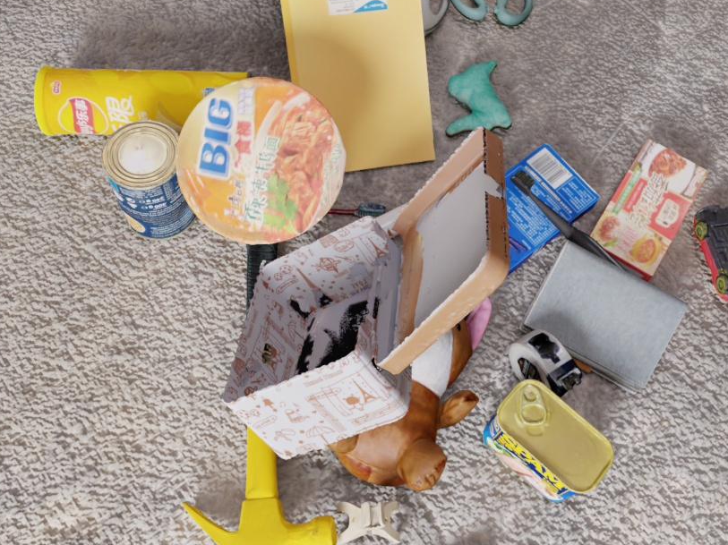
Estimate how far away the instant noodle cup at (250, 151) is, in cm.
78.3
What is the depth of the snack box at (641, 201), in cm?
87.3
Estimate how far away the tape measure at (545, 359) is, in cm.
76.7
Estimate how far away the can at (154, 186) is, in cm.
79.4
